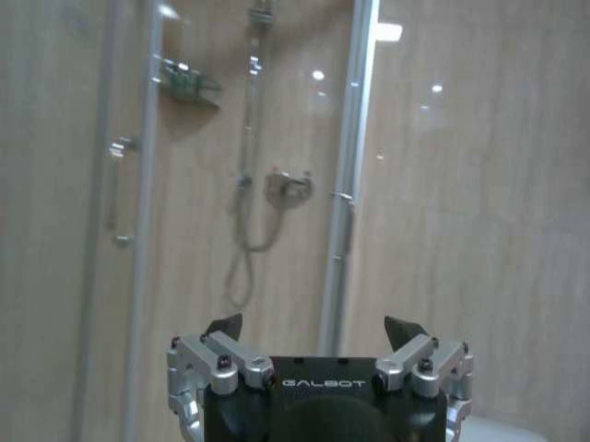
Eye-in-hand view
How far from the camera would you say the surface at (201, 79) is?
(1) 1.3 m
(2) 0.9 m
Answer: 1
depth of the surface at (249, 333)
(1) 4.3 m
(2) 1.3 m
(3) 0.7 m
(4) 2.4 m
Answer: 2
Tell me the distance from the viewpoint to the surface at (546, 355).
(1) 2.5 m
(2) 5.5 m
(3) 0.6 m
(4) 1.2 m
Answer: 4
